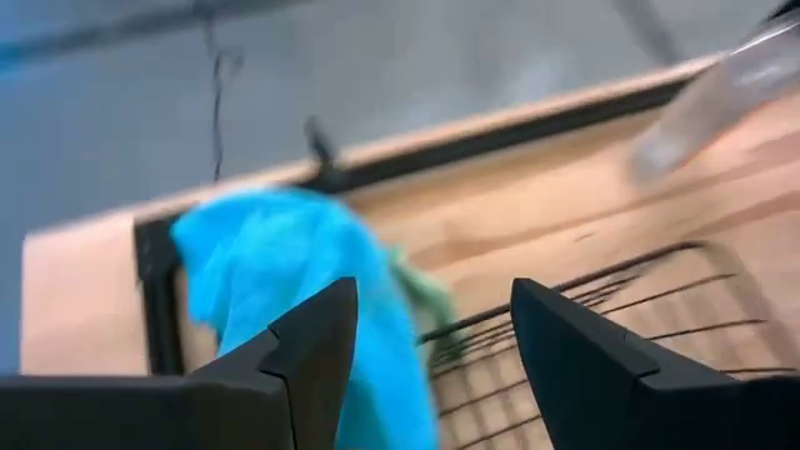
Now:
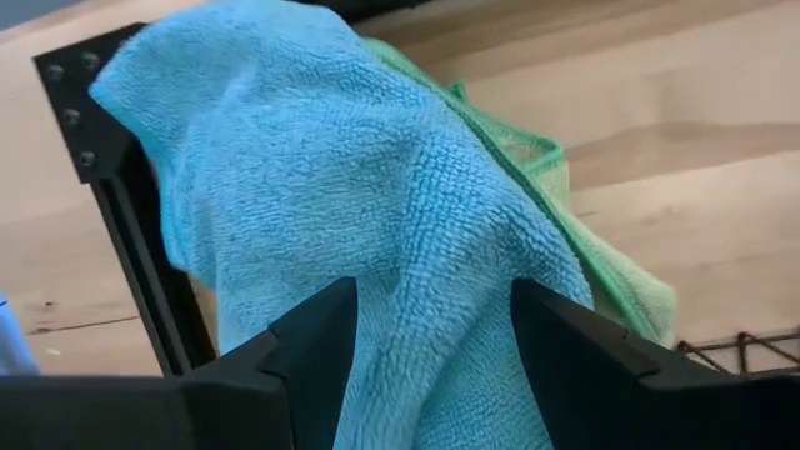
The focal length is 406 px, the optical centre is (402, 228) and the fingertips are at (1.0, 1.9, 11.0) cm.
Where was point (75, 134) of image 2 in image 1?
[145, 257]
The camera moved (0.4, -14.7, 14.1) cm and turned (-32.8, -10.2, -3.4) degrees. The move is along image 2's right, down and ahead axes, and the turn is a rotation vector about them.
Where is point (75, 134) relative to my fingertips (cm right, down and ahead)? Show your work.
In image 1: (145, 257)
Lens distortion: small
With the camera's turn undone = (145, 257) rotated by (32.8, 10.2, 3.4) degrees = (216, 0)
Disparity in x = 216 - 75 = 141 px
Pixels from centre = 216 - 402 = -186 px
Depth = (focal length * move right - pixels from centre * move ahead) / disparity = (406 * 0.4 - (-186) * 14.1) / 141 = (162.4 - (-2622.6)) / 141 = 2785 / 141 = 19.8 cm
Right of the camera: about -16.2 cm
Down from the camera: about -4.6 cm
Offset = (right, down, depth) - fingertips = (-16.2, -4.6, 19.8) - (1.0, 1.9, 11.0) = (-17.2, -6.5, 8.8) cm
Would closing now pinch that exact spot? no
